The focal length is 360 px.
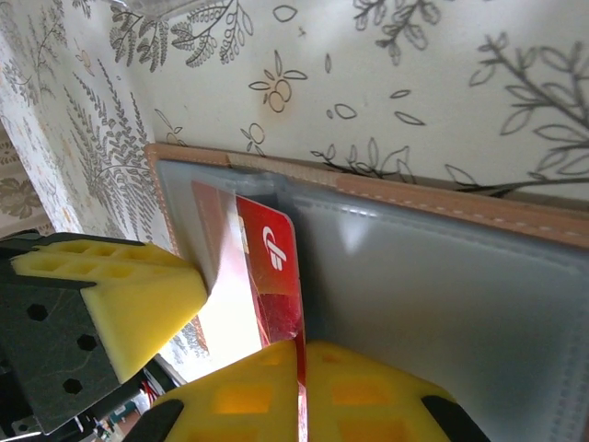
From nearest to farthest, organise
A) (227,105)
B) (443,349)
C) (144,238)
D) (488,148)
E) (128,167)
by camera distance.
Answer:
(488,148) < (443,349) < (227,105) < (128,167) < (144,238)

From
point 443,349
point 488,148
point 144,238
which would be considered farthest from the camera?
point 144,238

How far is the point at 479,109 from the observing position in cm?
5.4

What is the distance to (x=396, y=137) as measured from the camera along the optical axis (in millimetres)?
66

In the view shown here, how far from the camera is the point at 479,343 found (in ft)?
0.226

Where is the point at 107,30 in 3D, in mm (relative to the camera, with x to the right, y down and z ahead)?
(-72, -72, 135)

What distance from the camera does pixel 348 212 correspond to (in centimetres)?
8.0

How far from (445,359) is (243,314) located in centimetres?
7.7

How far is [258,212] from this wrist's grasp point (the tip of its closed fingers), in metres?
0.039

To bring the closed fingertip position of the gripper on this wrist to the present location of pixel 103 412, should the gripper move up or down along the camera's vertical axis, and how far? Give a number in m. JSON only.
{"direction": "down", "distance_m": 0.167}

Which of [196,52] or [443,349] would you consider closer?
[443,349]

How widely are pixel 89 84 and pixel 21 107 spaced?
0.222 metres

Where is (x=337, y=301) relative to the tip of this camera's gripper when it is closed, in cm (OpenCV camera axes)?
(0.9, -1.4, 0.1)

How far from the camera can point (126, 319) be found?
117 millimetres

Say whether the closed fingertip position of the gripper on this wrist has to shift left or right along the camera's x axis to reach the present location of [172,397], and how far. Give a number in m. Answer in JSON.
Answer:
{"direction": "left", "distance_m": 0.024}

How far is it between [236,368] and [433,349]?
0.139 feet

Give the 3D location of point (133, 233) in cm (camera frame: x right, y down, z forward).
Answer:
(-10.2, 0.8, 22.3)

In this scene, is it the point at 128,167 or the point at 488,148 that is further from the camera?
the point at 128,167

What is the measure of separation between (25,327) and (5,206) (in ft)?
1.930

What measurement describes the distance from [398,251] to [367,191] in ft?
0.046

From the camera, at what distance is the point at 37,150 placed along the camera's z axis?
36.6cm

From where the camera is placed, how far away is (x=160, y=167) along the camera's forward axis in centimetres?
14.3

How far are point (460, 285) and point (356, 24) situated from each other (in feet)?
0.167

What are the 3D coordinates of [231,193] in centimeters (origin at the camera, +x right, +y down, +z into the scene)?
(-1.9, -0.8, 10.5)

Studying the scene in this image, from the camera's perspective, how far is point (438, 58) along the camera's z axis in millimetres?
55

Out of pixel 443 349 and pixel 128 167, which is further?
pixel 128 167

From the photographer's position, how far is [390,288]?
0.079 meters
